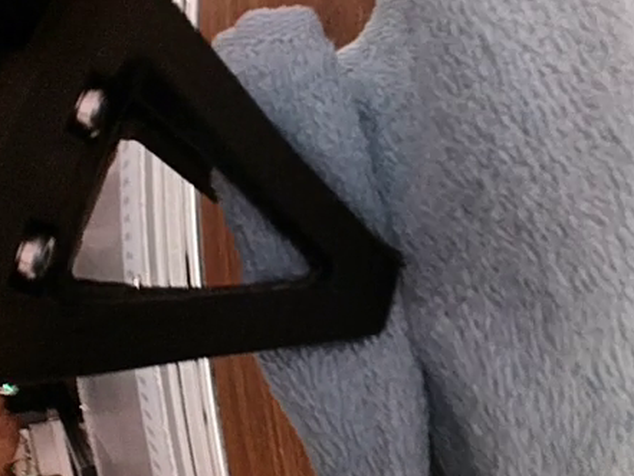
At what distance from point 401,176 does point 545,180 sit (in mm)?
27

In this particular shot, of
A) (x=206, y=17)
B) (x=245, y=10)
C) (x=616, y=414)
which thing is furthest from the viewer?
(x=206, y=17)

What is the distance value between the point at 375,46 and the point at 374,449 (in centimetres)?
7.2

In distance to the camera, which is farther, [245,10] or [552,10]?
[245,10]

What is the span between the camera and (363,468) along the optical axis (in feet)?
0.250

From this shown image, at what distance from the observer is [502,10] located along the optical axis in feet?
0.220

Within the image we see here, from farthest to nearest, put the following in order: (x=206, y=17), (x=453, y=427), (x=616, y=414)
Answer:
(x=206, y=17), (x=453, y=427), (x=616, y=414)

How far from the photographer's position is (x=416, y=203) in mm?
84

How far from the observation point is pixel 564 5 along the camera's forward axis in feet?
0.201

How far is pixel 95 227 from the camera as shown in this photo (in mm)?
383

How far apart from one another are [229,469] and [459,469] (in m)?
0.142

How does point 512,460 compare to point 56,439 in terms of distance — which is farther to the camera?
point 56,439

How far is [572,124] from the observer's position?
0.063 metres

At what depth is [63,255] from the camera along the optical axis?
0.053 m

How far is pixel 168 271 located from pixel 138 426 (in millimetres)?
151

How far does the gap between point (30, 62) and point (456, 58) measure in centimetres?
6.2

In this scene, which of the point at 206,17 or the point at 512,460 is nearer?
the point at 512,460

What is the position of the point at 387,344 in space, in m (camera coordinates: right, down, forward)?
(0.013, 0.019, 0.086)

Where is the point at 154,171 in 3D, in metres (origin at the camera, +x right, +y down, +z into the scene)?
(-0.083, -0.034, 0.239)

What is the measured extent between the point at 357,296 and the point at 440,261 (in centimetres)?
1.6

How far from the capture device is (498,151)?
71 mm

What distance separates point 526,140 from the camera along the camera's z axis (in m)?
0.067

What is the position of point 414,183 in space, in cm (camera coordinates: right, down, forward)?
(1.7, -1.0, 8.3)
